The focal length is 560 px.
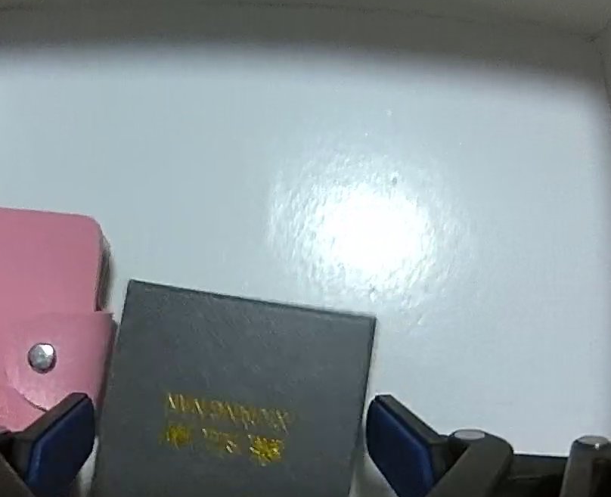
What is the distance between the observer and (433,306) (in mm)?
172

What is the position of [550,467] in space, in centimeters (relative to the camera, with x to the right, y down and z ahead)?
(4.1, 3.5, 8.4)

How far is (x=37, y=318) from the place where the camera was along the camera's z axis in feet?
0.51

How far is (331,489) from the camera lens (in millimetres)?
119

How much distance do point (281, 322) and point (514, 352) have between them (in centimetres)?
8.4

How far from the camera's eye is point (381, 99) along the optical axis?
18.9cm

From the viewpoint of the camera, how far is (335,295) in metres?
0.17

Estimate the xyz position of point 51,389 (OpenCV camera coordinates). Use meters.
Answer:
(-0.072, 0.040, 0.147)

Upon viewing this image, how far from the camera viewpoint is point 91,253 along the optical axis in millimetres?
163

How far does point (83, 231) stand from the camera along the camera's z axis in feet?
0.54

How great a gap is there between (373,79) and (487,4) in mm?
53

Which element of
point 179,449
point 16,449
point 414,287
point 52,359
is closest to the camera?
point 16,449

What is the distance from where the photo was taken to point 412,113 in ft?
0.61

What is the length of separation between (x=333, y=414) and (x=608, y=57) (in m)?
0.17

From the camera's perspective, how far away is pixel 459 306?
0.564 feet

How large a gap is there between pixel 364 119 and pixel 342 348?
90mm

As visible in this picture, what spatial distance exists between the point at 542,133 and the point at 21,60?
196 mm

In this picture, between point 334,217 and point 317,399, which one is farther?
point 334,217

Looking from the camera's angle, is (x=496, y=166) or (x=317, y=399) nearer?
(x=317, y=399)

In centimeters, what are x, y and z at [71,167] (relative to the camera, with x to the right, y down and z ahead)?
(-8.1, -2.9, 18.6)

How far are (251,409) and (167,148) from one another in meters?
0.10

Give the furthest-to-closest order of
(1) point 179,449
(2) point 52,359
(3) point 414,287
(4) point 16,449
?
(3) point 414,287, (2) point 52,359, (1) point 179,449, (4) point 16,449
